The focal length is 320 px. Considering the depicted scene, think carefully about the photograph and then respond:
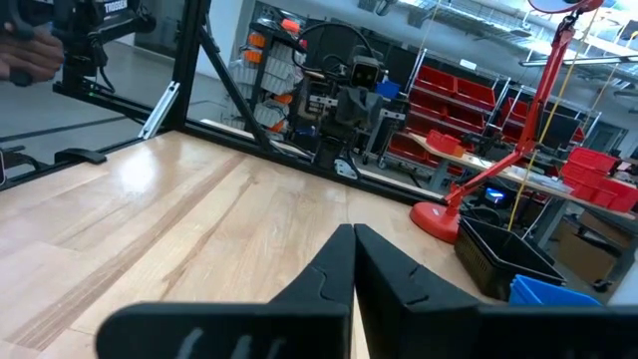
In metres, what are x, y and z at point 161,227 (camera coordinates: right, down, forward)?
(-0.191, 0.054, 0.388)

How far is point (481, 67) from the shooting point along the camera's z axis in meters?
4.16

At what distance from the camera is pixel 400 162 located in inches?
164.02

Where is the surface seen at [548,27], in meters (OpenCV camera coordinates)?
(2.897, -1.973, 4.078)

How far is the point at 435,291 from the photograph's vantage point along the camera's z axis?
6.1 cm

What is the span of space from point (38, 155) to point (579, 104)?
213.71 inches

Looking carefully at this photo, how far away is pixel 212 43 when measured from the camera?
0.67 m

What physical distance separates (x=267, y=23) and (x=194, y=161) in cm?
214.5

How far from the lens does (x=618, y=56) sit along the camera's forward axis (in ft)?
12.34

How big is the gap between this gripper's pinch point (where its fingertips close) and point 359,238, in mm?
18

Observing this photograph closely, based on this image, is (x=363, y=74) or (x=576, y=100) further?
(x=576, y=100)

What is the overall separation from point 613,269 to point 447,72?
8.899ft

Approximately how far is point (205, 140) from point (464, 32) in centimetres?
444.9

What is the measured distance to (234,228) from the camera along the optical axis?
0.44 m

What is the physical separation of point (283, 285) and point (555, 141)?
163.58 inches

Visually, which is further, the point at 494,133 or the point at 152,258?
the point at 494,133

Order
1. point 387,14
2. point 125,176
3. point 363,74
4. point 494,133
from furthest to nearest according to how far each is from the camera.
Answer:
1. point 387,14
2. point 494,133
3. point 363,74
4. point 125,176

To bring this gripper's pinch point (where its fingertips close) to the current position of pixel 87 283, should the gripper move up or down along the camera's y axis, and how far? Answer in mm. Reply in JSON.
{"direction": "down", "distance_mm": 70}

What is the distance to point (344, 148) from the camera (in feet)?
2.51

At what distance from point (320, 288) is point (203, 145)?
2.314 ft

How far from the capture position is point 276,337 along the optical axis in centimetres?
3.6

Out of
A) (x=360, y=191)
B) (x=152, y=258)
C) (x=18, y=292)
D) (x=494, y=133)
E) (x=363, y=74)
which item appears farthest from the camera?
(x=494, y=133)

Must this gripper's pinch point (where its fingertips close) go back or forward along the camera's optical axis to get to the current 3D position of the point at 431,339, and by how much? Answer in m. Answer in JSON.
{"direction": "back", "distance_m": 0.062}

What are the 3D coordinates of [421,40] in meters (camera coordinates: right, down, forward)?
(1.294, -1.835, 4.163)

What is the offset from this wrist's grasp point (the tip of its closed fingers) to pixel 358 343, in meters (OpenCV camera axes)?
(0.026, 0.140, 0.208)

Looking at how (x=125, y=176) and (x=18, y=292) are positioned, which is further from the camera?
(x=125, y=176)

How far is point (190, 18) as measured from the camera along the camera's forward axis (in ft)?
2.14
